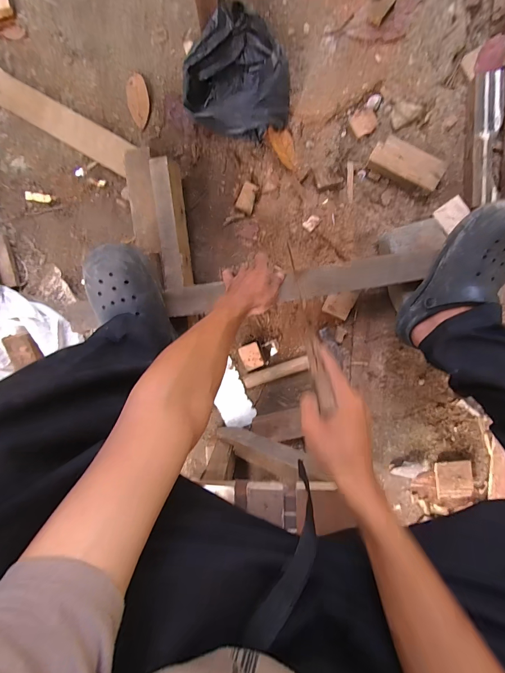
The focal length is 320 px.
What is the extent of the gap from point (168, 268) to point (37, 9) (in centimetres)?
57.9

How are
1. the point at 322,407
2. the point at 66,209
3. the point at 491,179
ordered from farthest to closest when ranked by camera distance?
the point at 66,209, the point at 491,179, the point at 322,407

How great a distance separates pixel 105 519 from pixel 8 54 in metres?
0.912

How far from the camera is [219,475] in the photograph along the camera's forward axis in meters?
0.560

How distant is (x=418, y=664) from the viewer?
0.259m

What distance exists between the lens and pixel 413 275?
1.898 ft

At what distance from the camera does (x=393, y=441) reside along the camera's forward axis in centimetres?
72.0

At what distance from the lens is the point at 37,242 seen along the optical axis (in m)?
0.696

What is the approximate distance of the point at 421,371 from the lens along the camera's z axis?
2.307 feet

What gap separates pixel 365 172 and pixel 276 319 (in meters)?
0.361

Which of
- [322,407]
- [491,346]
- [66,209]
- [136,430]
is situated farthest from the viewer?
[66,209]

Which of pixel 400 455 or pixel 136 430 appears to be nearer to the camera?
pixel 136 430

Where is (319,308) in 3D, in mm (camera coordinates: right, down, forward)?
(147, -61, 696)

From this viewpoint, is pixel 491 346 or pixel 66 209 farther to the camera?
pixel 66 209

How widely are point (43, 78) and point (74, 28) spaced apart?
0.115m

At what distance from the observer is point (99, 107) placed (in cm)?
65.2

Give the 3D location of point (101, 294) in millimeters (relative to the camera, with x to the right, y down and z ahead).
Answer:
(-242, -68, 508)

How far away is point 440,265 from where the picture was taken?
0.526 meters

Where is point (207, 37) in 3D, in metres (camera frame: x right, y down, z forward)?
(-0.079, -0.531, 0.561)

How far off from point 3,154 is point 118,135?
0.250 metres

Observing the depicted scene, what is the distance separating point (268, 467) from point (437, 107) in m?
0.784

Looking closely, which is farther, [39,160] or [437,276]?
[39,160]

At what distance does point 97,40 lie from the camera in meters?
0.639
